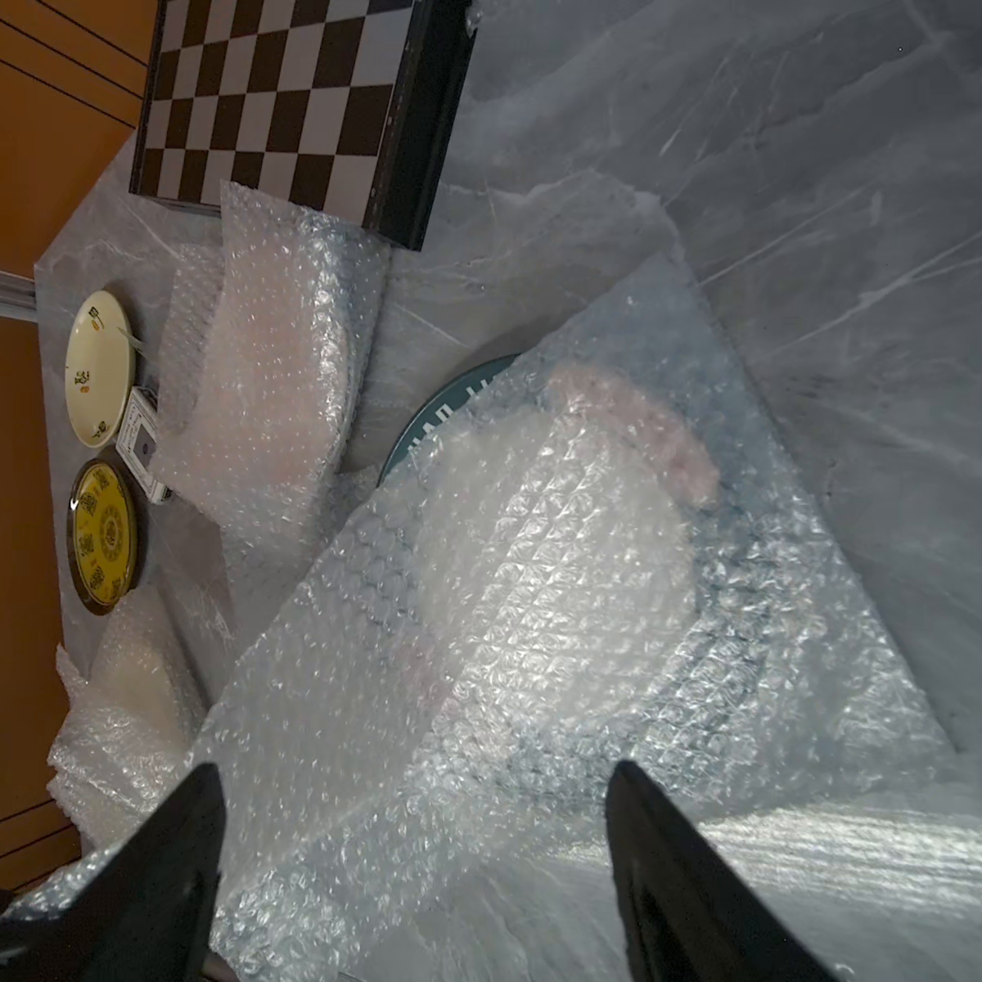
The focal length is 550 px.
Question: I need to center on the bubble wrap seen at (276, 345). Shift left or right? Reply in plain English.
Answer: Aligning the TCP with the bubble wrap seen at (276, 345) requires a shift to the left.

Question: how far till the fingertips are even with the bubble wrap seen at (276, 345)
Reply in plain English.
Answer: Along the tool axis, the bubble wrap seen at (276, 345) sits beyond the tool tip by 28.1 cm.

